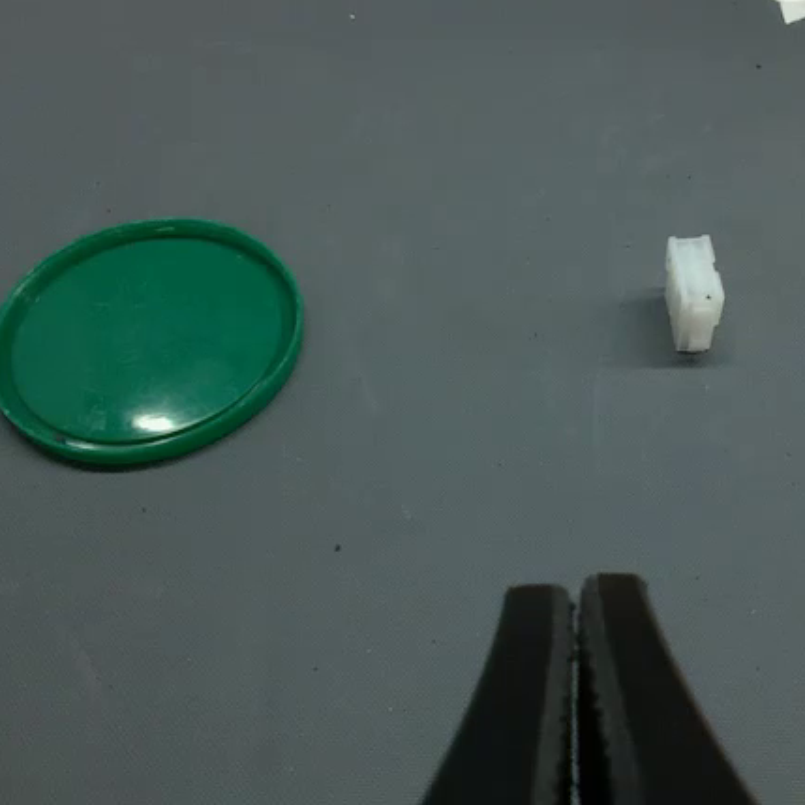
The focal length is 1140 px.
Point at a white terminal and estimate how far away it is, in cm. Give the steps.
Position in the image: (695, 297)
Endpoints: (694, 239), (694, 351)
Span in pixels = 351 − 239 = 112 px
Actual span ≈ 3.2 cm
Distance = focal length × actual span ÷ span in pixels = 1140 × 3.2 ÷ 112 = 32.6 cm
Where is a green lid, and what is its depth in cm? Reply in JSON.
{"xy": [152, 334], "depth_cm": 33.2}
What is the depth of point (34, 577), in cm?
28.7
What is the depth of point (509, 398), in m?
0.321
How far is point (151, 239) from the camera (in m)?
0.355
